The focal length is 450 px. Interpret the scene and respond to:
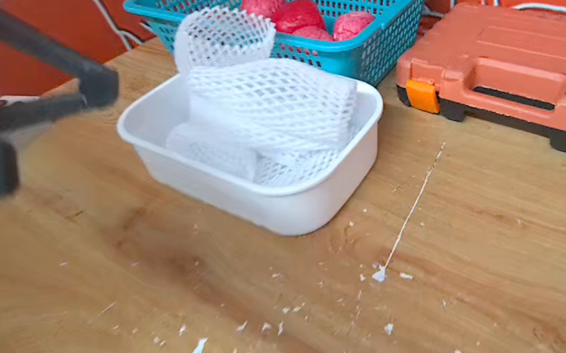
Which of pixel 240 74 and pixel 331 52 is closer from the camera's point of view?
pixel 240 74

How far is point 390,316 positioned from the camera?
335mm

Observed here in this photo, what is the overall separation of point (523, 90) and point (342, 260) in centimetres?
25.5

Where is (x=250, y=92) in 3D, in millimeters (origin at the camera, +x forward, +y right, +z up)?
(411, -25, 70)

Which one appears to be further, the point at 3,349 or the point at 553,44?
the point at 553,44

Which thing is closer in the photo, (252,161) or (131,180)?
(252,161)

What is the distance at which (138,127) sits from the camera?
494 mm

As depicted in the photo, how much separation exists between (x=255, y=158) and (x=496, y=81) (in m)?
0.265

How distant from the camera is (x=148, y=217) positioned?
0.481m

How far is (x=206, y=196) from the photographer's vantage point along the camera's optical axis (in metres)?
0.446

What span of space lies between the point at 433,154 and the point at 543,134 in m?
0.118

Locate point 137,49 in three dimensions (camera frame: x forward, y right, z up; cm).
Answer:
(79.5, -22.5, 19.7)

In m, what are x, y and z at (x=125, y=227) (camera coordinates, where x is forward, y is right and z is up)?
(0.475, -0.139, -0.041)

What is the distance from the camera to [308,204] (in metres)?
0.378

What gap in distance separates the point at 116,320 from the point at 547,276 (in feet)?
1.094

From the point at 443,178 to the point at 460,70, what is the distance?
4.53 inches

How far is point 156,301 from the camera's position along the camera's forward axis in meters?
0.403

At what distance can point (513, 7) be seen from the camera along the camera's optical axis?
21.33 inches

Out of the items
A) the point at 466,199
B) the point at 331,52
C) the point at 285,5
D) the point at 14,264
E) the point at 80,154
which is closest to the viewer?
the point at 466,199

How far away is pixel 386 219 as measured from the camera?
404 mm

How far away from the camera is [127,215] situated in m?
0.490

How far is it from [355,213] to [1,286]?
0.991 feet

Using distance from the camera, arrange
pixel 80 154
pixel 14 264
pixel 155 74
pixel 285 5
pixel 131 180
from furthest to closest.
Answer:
1. pixel 155 74
2. pixel 285 5
3. pixel 80 154
4. pixel 131 180
5. pixel 14 264
